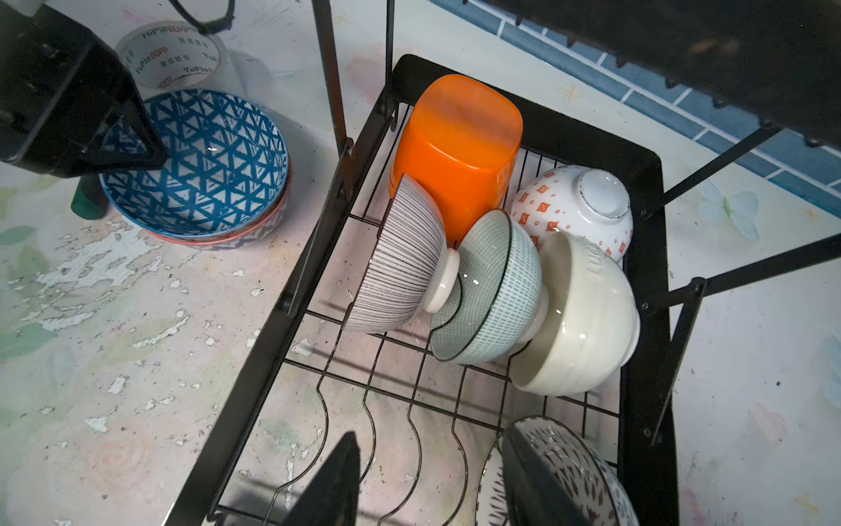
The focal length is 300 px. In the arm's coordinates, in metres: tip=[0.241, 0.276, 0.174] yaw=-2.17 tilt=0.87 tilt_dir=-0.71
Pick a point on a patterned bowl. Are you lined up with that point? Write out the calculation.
Patterned bowl: pixel (486, 314)
Spot straight below the gripper: (399, 422)
Gap right in the picture ≈ 0.043 m
Gap up in the picture ≈ 0.056 m
Picture right, in the arm's axes = (cos(yaw), sin(yaw)) = (cos(-2.17), sin(-2.17)) = (-0.564, -0.826)
Picture up, in the arm's axes = (-sin(yaw), cos(yaw)) = (0.826, -0.564)
Move = gap right × picture right + gap up × picture up = 0.043 × (-0.564, -0.826) + 0.056 × (0.826, -0.564) = (0.022, -0.067) m
New position = tip + move = (0.241, 0.276) + (0.022, -0.067) = (0.263, 0.209) m
Length of the move = √(0.022² + (-0.067)²) = 0.071 m
Lined up (within 0.02 m)? 0.071 ≥ 0.02, so no
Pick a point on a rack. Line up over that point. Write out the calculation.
Rack: pixel (559, 139)
Spot straight below the gripper: (399, 422)
Gap right in the picture ≈ 0.161 m
Gap up in the picture ≈ 0.260 m
Picture right, in the arm's axes = (cos(yaw), sin(yaw)) = (cos(-2.17), sin(-2.17)) = (-0.564, -0.826)
Picture up, in the arm's axes = (-sin(yaw), cos(yaw)) = (0.826, -0.564)
Move = gap right × picture right + gap up × picture up = 0.161 × (-0.564, -0.826) + 0.260 × (0.826, -0.564) = (0.124, -0.280) m
New position = tip + move = (0.241, 0.276) + (0.124, -0.280) = (0.365, -0.004) m
Length of the move = √(0.124² + (-0.280)²) = 0.306 m
Lined up before moving (within 0.02 m)? 0.306 ≥ 0.02, so no
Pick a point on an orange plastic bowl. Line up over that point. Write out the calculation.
Orange plastic bowl: pixel (462, 134)
Spot straight below the gripper: (399, 422)
Gap right in the picture ≈ 0.036 m
Gap up in the picture ≈ 0.187 m
Picture right, in the arm's axes = (cos(yaw), sin(yaw)) = (cos(-2.17), sin(-2.17)) = (-0.564, -0.826)
Picture up, in the arm's axes = (-sin(yaw), cos(yaw)) = (0.826, -0.564)
Move = gap right × picture right + gap up × picture up = 0.036 × (-0.564, -0.826) + 0.187 × (0.826, -0.564) = (0.134, -0.135) m
New position = tip + move = (0.241, 0.276) + (0.134, -0.135) = (0.375, 0.141) m
Length of the move = √(0.134² + (-0.135)²) = 0.190 m
Lined up before moving (within 0.02 m)? 0.190 ≥ 0.02, so no
